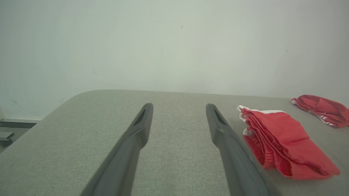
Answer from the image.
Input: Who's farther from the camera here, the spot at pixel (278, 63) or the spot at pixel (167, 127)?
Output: the spot at pixel (278, 63)
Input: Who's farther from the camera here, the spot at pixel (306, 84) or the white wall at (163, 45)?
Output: the spot at pixel (306, 84)
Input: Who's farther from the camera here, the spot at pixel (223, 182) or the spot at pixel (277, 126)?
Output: the spot at pixel (277, 126)
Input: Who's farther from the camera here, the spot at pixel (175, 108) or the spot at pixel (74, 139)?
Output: the spot at pixel (175, 108)
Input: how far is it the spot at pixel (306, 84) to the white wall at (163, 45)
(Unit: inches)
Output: 33.6 inches
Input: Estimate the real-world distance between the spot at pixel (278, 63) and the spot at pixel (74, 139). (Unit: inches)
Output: 35.3 inches
